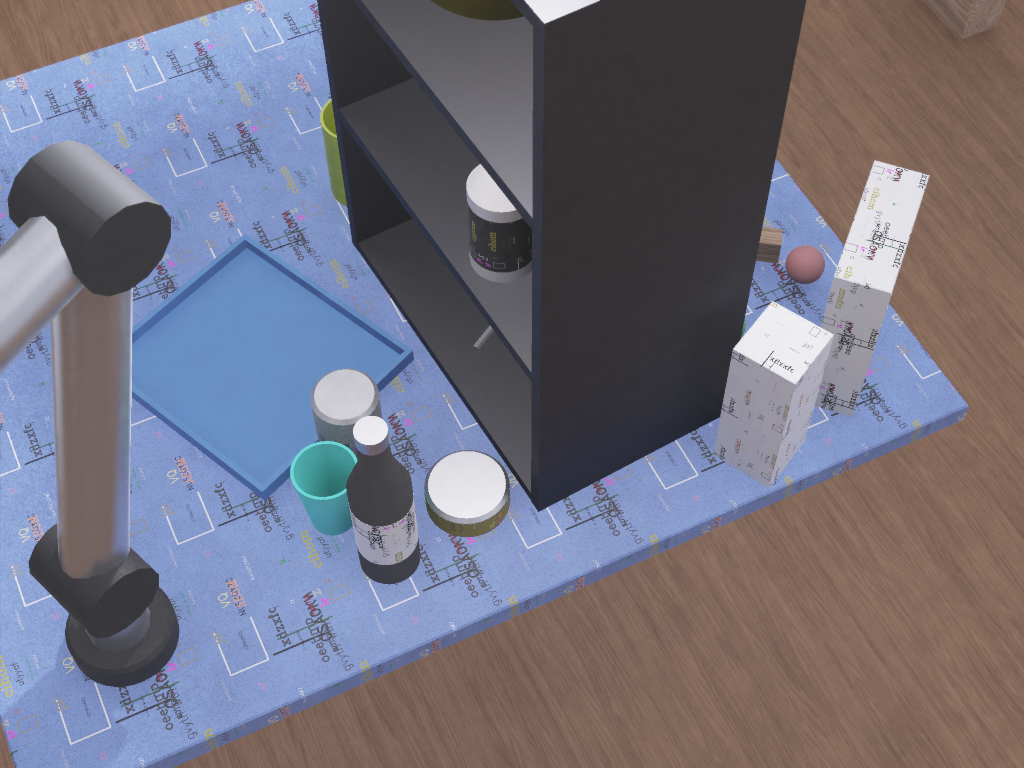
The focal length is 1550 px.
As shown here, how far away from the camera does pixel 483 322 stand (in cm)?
166.7

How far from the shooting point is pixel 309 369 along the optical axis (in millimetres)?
1648

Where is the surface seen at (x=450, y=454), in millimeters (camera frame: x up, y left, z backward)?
(-71, 62, -1550)

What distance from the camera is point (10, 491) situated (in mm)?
1569

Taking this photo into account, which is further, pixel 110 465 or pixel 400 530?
pixel 400 530

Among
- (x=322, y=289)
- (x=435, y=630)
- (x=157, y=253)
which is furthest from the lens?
(x=322, y=289)

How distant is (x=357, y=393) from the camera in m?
1.486

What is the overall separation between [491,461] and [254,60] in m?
0.675

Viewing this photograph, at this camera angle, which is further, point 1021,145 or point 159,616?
point 1021,145

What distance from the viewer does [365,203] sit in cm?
168.8

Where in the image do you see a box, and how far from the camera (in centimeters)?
[867, 280], 144.5 centimeters

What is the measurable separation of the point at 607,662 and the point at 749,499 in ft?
2.302

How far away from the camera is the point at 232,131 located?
184.9 cm

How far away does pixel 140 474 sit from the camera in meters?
1.580

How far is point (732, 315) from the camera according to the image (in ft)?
4.792

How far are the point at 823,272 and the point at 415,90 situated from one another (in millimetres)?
500

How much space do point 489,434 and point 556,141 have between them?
52.6 cm

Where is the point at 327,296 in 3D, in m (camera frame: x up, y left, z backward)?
(0.095, 0.201, -1.685)
